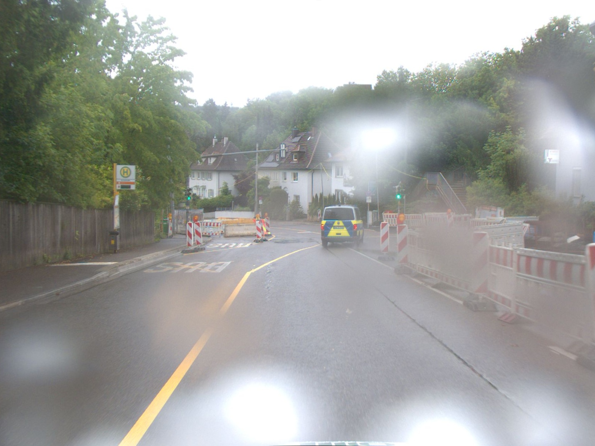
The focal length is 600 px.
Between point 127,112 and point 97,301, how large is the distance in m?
16.7

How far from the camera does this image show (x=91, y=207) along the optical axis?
71.2ft

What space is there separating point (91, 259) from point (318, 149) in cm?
6042

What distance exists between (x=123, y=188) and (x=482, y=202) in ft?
68.7

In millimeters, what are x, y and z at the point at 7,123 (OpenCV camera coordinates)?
(-6076, -1985, 12786)

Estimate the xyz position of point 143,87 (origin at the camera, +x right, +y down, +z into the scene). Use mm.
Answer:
(-7897, -6650, 31062)

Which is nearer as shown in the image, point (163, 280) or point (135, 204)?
point (163, 280)

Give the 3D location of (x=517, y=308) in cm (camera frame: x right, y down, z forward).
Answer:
(338, 125, 911)

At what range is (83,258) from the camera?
20520mm

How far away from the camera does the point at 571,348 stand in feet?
22.9

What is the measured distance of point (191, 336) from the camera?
8.00 m

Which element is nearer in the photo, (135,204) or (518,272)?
(518,272)

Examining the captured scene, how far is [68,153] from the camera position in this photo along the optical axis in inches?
642

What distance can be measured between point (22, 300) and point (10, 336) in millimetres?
2852

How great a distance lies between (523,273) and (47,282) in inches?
400

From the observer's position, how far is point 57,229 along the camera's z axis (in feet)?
61.0

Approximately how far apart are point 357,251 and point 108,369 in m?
19.3

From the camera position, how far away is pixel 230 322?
8.88 m

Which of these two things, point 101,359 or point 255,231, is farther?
point 255,231

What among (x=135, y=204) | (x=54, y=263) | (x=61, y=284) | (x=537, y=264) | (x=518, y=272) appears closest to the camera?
(x=537, y=264)

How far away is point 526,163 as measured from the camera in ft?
103

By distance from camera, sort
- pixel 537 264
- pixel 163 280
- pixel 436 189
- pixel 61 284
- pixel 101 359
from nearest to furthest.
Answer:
pixel 101 359 → pixel 537 264 → pixel 61 284 → pixel 163 280 → pixel 436 189

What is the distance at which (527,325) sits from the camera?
28.1 feet
